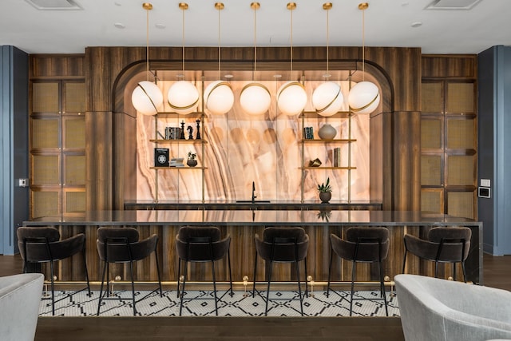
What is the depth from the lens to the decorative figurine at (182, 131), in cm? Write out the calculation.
Opposite edges: (182, 120), (182, 139)
True size parallel to the image plane ≈ 30.9 cm
Apparent size = 139 - 120 = 19 px
Focal length ≈ 310 px
Depth = focal length · true size / apparent size = 310 · 30.9 / 19 = 504.2 cm
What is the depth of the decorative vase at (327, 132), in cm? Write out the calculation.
Opposite edges: (318, 132), (337, 132)
True size parallel to the image plane ≈ 30.4 cm
Apparent size = 337 - 318 = 19 px
Depth = focal length · true size / apparent size = 310 · 30.4 / 19 = 496.0 cm
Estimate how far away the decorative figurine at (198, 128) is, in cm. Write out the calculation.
Opposite edges: (198, 119), (198, 139)
True size parallel to the image plane ≈ 32.5 cm
Apparent size = 139 - 119 = 20 px
Depth = focal length · true size / apparent size = 310 · 32.5 / 20 = 503.8 cm
